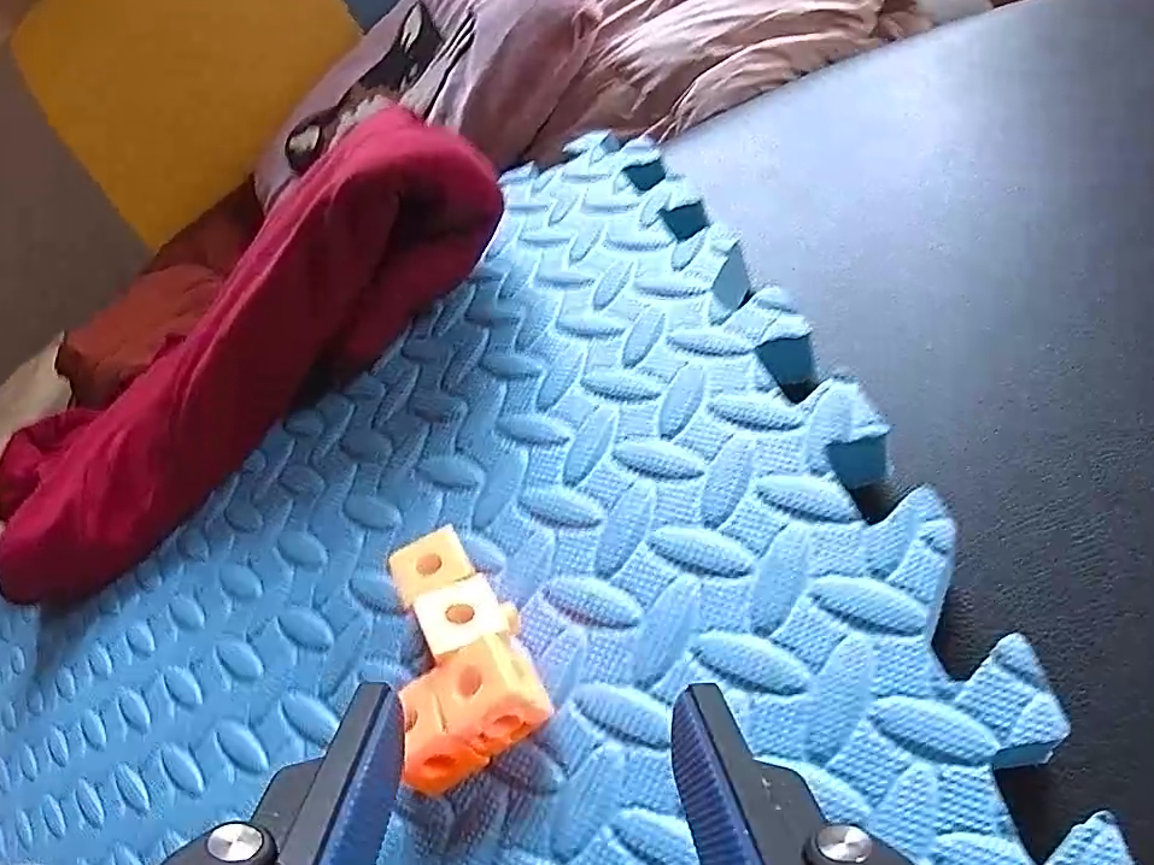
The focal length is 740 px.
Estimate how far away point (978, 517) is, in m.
0.159
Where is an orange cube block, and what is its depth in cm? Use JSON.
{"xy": [479, 698], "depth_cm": 16.6}
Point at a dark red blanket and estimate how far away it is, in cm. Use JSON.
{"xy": [392, 219], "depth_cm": 24.8}
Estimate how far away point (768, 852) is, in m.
0.077
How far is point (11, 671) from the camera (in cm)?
33.1
